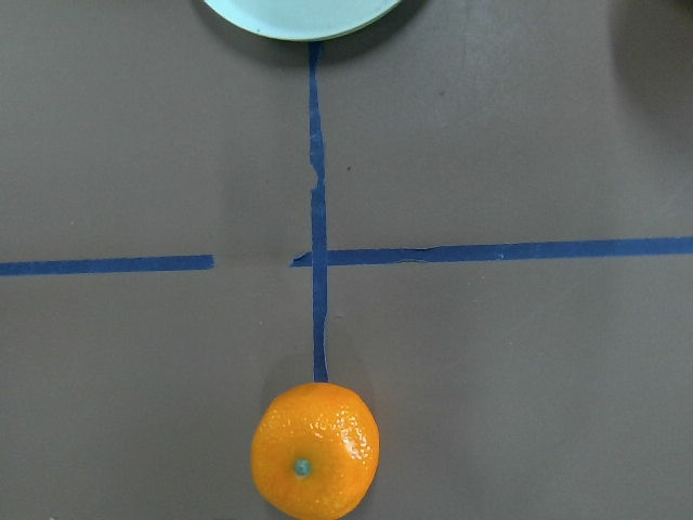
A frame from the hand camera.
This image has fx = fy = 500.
the spot at pixel column 292, row 217 → the spot at pixel column 405, row 69 length (cm) = 11.9
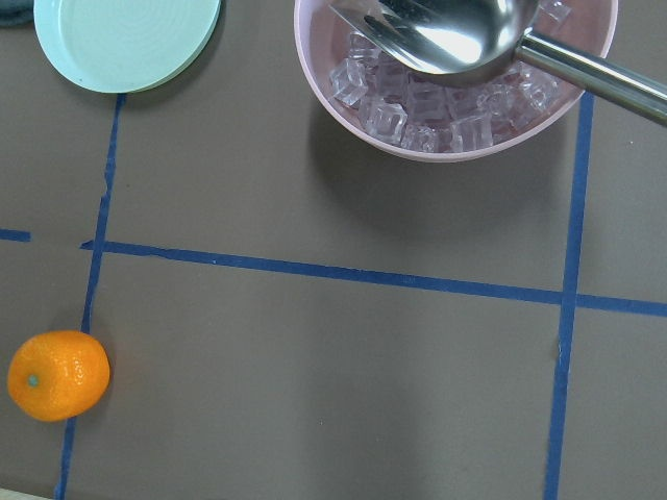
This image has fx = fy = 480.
the spot at pixel column 483, row 380 → the spot at pixel column 249, row 399 length (cm) = 19.0
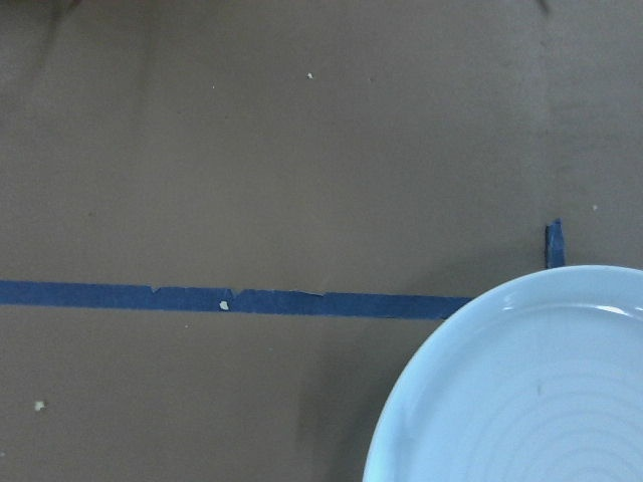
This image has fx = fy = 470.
the spot at pixel column 206, row 248 → the spot at pixel column 454, row 59 length (cm) = 14.3
